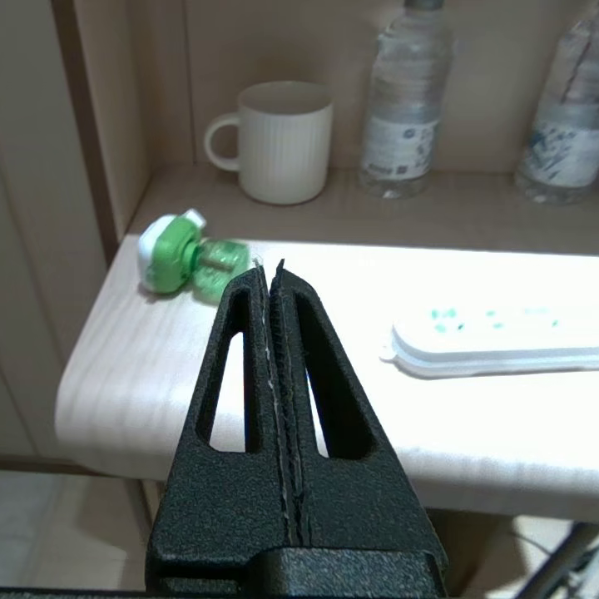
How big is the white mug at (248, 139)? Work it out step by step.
Real size ≈ 12.2 cm
Opposite edges: (204, 136), (330, 146)
Size in the image = √((330 − 204)² + (146 − 136)²) = 126 px
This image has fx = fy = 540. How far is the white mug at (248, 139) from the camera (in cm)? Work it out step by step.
Depth = focal length × real size ÷ size in the image = 540 × 12.2 ÷ 126 = 52.3 cm
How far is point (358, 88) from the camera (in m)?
0.539
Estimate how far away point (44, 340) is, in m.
0.920
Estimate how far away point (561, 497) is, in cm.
34.5
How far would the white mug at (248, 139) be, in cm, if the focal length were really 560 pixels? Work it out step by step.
Depth = focal length × real size ÷ size in the image = 560 × 12.2 ÷ 126 = 54.2 cm
